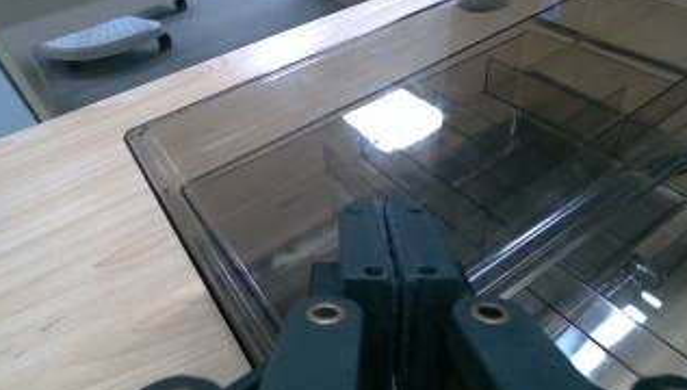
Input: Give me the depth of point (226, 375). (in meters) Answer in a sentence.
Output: It's roughly 0.207 m from the lens.
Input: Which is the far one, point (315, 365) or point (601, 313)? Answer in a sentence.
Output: Point (601, 313) is the more distant one.
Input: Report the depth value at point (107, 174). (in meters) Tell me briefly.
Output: 0.319 m or so.
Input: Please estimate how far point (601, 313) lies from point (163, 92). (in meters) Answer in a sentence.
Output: It comes to 0.349 m.
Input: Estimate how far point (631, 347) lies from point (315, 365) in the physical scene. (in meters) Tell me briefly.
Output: About 0.197 m, straight-line.
